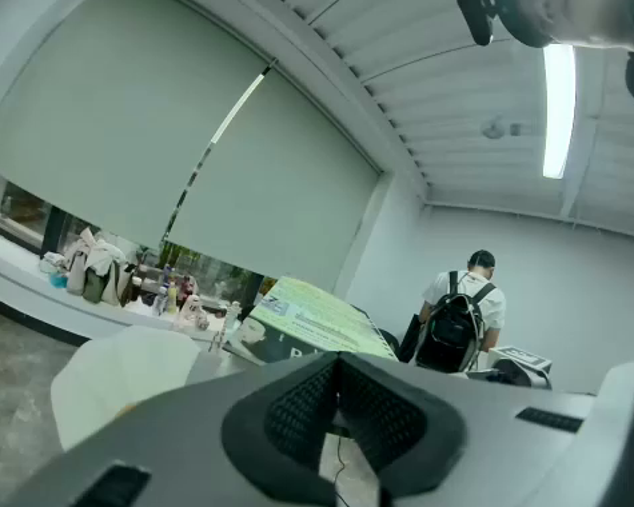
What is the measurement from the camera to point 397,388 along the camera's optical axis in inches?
2.50

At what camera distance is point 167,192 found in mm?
866

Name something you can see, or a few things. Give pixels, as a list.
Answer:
- book [311, 315]
- backpack [459, 315]

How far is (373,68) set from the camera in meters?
1.113

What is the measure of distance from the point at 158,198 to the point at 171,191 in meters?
0.074

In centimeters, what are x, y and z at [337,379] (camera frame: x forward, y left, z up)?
(9.7, -0.9, -6.8)

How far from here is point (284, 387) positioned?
0.229 feet

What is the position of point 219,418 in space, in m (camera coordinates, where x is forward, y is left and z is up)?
(0.049, 0.031, -0.050)

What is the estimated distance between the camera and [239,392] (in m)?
0.064

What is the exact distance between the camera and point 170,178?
85.8 cm

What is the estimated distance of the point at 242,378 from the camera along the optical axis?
7.5 cm

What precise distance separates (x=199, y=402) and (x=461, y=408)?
87 millimetres

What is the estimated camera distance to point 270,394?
2.54 inches
